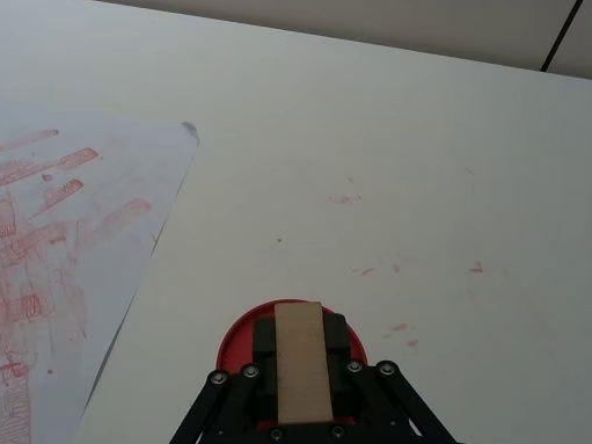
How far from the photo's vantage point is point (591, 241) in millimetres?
263

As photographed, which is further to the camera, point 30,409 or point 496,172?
point 496,172

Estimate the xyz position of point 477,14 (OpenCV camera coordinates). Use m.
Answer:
(0.139, -0.158, 0.345)

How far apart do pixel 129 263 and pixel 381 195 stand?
0.486 feet

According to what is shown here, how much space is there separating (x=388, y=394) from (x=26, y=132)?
274 millimetres

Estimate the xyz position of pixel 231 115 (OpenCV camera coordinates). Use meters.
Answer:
(-0.045, -0.073, 0.311)

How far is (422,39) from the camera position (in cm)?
36.9

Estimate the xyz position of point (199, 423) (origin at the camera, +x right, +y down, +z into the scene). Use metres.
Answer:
(-0.026, 0.055, 0.124)

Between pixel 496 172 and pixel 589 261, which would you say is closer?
pixel 589 261

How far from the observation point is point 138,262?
9.22 inches

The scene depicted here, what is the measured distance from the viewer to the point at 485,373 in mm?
210

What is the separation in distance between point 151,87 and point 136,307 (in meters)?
0.175

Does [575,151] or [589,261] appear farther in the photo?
[575,151]

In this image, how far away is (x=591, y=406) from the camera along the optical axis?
203 mm

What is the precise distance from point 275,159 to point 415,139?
0.096 metres

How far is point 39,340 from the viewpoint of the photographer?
20.4cm

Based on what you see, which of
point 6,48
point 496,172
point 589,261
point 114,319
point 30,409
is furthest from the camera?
point 6,48

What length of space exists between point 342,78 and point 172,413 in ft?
0.837

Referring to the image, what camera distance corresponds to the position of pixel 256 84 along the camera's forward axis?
0.331 m

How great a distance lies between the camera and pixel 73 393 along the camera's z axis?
0.626 ft

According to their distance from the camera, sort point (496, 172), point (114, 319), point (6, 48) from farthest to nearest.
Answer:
1. point (6, 48)
2. point (496, 172)
3. point (114, 319)

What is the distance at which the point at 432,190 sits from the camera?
0.280 metres
